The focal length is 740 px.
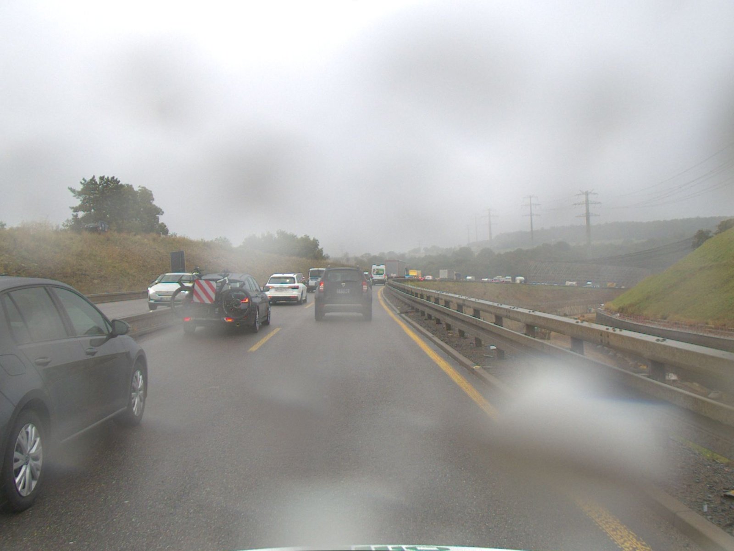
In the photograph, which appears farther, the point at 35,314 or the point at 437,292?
the point at 437,292

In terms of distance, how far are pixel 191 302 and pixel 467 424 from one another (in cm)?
1035

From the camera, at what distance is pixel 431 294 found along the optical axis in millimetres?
20892

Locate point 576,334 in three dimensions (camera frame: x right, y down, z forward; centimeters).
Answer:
(225, 61, 803)

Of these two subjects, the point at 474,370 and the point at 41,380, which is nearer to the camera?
the point at 41,380

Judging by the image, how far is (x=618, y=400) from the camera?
20.2ft

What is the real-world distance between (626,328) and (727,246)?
118 inches

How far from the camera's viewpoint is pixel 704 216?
407 centimetres

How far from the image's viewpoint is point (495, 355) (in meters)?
12.4

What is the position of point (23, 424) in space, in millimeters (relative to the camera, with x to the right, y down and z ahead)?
(-2042, 844, 4364)

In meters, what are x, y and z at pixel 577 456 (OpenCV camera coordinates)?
(1.70, 1.38, 6.00)

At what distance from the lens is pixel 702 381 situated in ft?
13.5

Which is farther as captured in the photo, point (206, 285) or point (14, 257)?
point (14, 257)

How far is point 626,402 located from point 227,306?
38.6ft

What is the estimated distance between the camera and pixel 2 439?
4109 millimetres

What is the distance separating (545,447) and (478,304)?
7.09 m

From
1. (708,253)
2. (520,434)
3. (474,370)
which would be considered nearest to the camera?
(708,253)

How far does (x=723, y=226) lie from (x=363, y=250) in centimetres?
1841

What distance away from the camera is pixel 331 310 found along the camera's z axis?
2251 centimetres

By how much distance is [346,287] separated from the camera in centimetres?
2224

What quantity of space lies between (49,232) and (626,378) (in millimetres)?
58864

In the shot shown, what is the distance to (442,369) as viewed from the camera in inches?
454

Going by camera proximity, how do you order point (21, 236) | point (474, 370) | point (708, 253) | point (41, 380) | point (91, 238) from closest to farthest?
1. point (708, 253)
2. point (41, 380)
3. point (474, 370)
4. point (21, 236)
5. point (91, 238)
